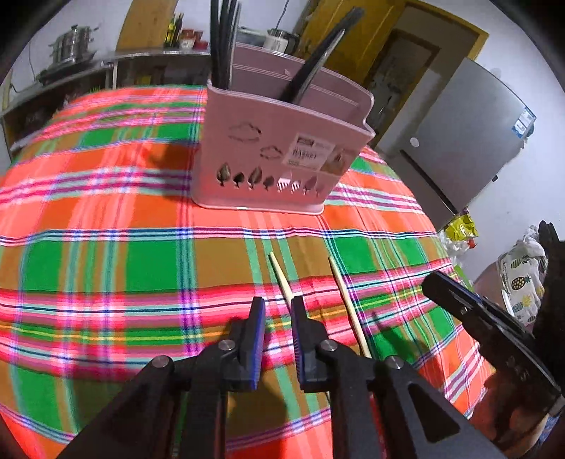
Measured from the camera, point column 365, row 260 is 22.3 centimeters away.
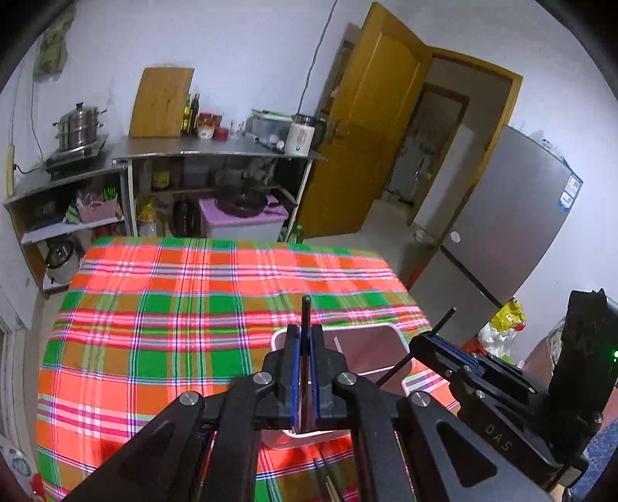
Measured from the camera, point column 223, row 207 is 132.5 centimeters away.
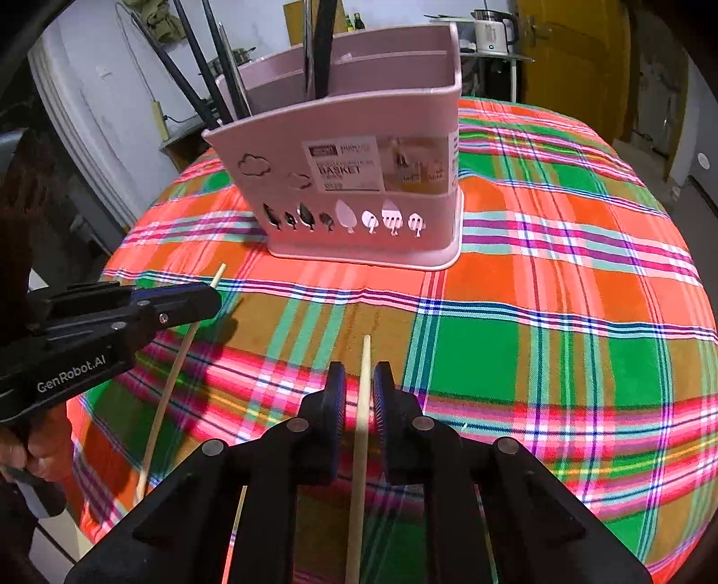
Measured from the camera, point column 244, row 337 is 16.9 centimeters away.
